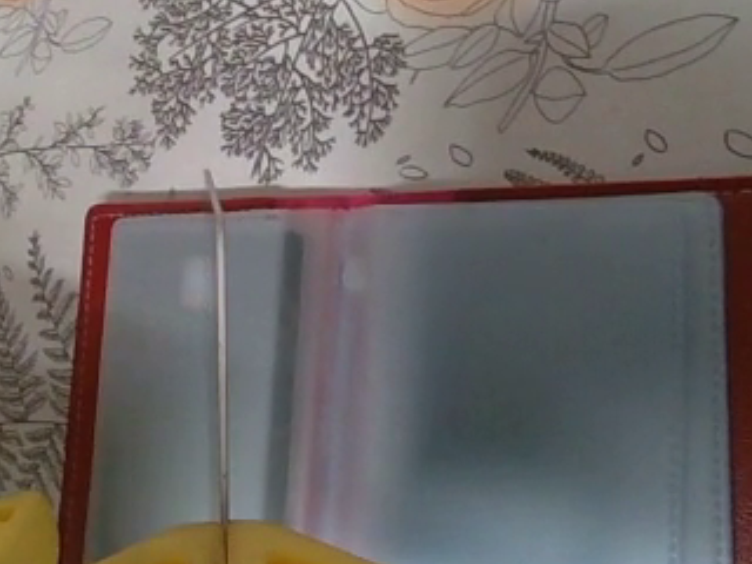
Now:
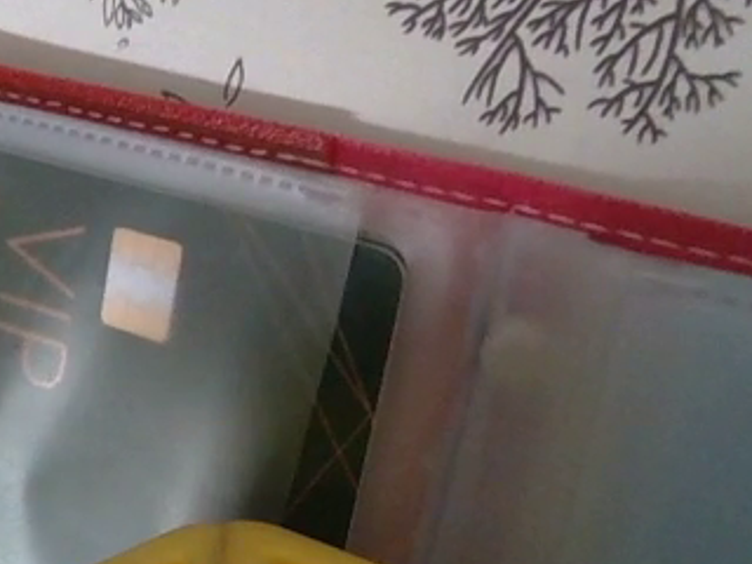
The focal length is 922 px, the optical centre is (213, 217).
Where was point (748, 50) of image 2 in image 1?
[336, 127]
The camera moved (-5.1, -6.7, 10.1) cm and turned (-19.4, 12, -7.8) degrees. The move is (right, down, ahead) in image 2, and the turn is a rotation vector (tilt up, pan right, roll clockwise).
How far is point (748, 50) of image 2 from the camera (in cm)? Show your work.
In image 1: (336, 127)
Lens distortion: small
With the camera's turn undone = (336, 127) rotated by (19.4, -12, 7.8) degrees = (178, -204)
Disparity in x = 178 - 748 = -570 px
Pixels from centre = 178 - 213 = -35 px
Depth = (focal length × move right - pixels from centre × move ahead) / disparity = (922 × (-5.1) - (-35) × 10.1) / (-570) = (-4702.2 - (-353.5)) / (-570) = -4348.7 / (-570) = 7.6 cm
